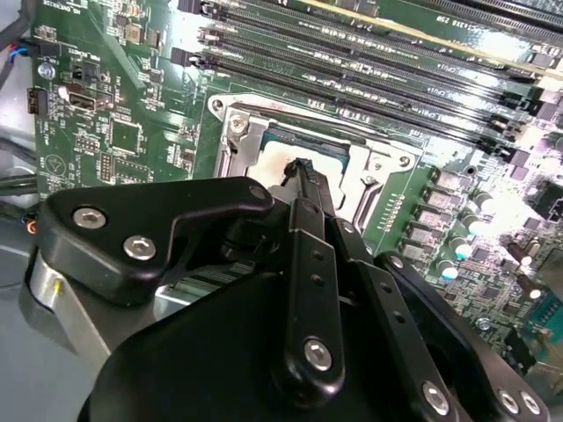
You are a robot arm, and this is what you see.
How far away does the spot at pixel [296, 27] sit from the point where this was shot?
14.9 cm
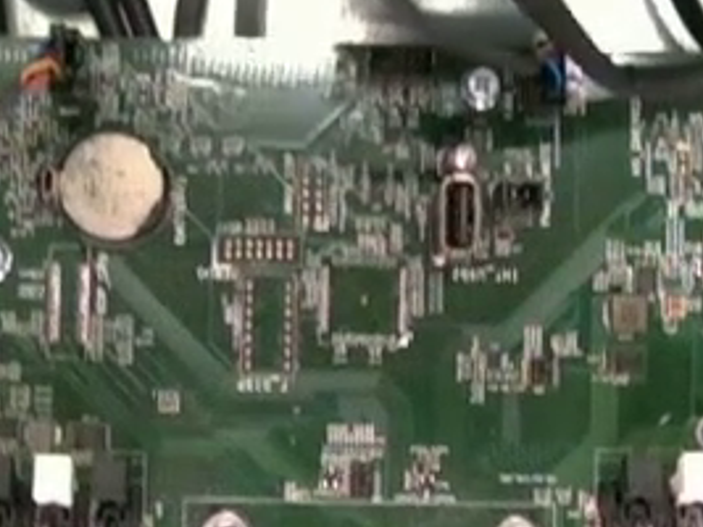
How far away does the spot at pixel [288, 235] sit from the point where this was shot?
20.5 cm
